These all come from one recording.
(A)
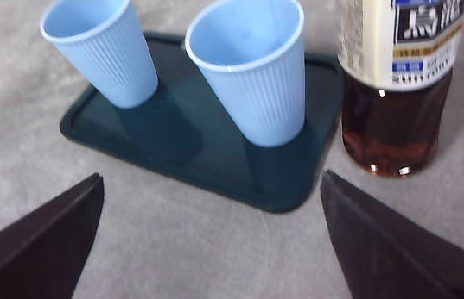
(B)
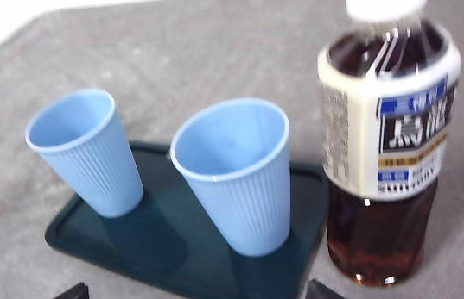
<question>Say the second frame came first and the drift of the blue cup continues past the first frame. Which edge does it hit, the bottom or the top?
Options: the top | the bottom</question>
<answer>the top</answer>
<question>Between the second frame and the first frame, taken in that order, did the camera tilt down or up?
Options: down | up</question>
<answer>down</answer>
